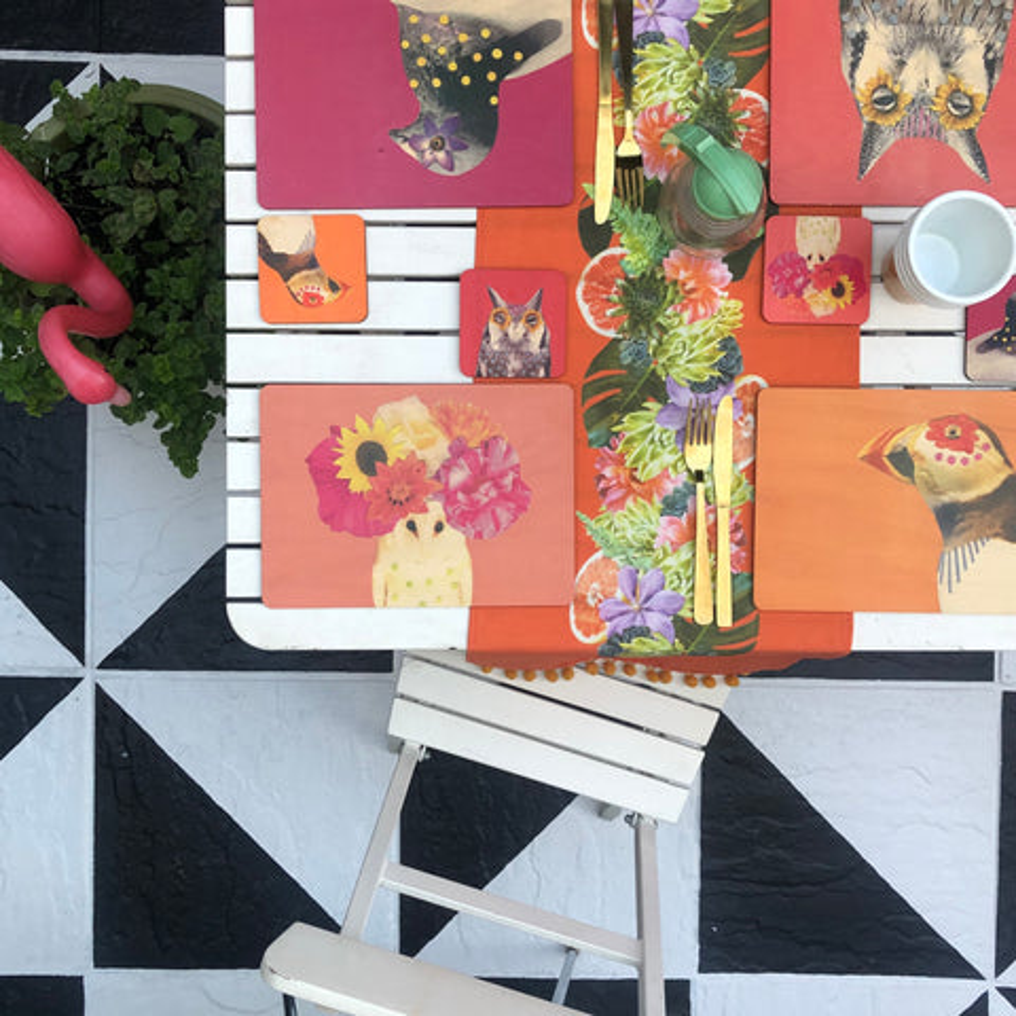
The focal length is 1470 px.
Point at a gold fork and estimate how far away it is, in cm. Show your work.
Position in the image: (701, 530)
Opposite edges: (699, 398), (703, 623)
Size in the image = √((703 - 699)² + (623 - 398)²) = 225 px
Real size ≈ 20.9 cm
Depth = focal length × real size / size in the image = 1470 × 20.9 / 225 = 136.5 cm
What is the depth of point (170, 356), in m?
1.571
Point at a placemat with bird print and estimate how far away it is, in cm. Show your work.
Position in the image: (415, 496)
Opposite edges: (263, 496), (570, 494)
Size in the image = √((570 - 263)² + (496 - 494)²) = 307 px
Real size ≈ 28.5 cm
Depth = focal length × real size / size in the image = 1470 × 28.5 / 307 = 136.5 cm
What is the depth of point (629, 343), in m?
1.379
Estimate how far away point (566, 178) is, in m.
1.368
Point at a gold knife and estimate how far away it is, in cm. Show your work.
Position in the image: (722, 509)
Opposite edges: (722, 627), (724, 396)
Size in the image = √((724 - 722)² + (627 - 396)²) = 231 px
Real size ≈ 21.5 cm
Depth = focal length × real size / size in the image = 1470 × 21.5 / 231 = 136.8 cm
